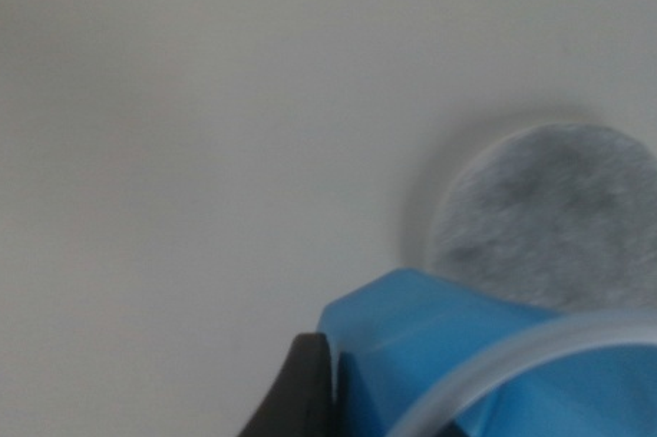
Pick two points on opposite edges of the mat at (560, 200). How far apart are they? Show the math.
Physical size ≈ 6.0 cm
Edges: (543, 306), (574, 123)
Apparent size = √((574 - 543)² + (306 - 123)²) = 186 px
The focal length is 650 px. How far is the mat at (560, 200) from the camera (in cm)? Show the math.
Distance from the camera = focal length · physical size / apparent size = 650 · 6.0 / 186 = 21.0 cm
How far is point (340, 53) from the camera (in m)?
0.203
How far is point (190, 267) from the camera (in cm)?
19.8
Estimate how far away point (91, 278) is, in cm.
19.4
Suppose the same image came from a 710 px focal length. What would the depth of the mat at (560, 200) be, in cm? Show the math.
Distance from the camera = focal length · physical size / apparent size = 710 · 6.0 / 186 = 22.9 cm
